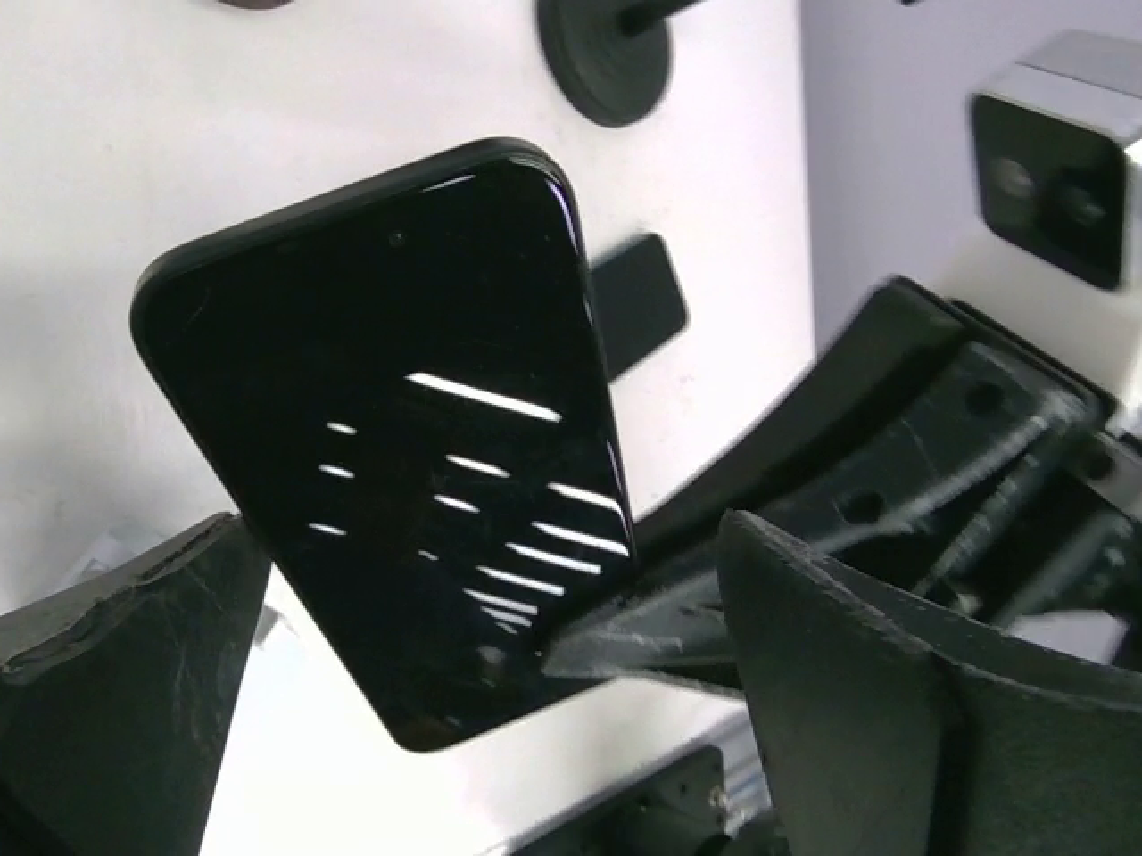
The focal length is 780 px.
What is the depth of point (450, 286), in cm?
11.9
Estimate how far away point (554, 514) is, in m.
0.153
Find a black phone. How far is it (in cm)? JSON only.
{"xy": [368, 343], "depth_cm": 12.1}
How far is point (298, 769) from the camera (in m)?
0.355
